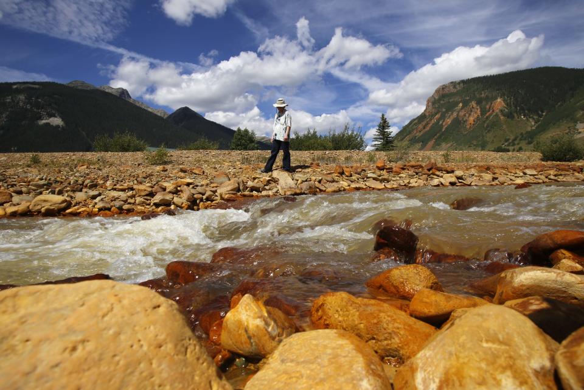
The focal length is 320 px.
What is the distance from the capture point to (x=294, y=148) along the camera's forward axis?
20.9m

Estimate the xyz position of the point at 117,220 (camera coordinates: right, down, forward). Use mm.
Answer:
(-4069, 596, 7402)

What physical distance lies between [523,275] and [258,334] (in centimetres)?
189

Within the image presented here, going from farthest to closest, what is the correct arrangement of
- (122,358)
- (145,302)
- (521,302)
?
(521,302) → (145,302) → (122,358)

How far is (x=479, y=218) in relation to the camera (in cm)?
582

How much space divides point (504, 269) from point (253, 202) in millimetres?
6125

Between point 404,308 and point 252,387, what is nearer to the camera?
point 252,387

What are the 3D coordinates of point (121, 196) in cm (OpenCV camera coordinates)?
(-465, 3, 863)

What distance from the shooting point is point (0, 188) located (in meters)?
8.50

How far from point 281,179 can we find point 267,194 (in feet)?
2.83

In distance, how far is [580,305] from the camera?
2014 millimetres

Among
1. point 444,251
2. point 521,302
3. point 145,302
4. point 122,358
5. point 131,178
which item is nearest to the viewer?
point 122,358

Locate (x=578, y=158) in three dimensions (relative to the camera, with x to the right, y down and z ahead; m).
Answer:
(14.19, -1.81, 15.72)

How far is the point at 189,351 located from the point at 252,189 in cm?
846

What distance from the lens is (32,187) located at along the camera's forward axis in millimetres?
8828

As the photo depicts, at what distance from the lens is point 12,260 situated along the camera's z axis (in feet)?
16.2

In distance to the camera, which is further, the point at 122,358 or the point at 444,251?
the point at 444,251

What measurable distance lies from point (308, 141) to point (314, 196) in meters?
11.8

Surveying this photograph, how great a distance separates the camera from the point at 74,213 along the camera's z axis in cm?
793

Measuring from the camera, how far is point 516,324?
138cm

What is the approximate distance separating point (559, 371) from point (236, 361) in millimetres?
1699

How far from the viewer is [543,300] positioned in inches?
75.8

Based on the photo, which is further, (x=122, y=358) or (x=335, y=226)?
(x=335, y=226)
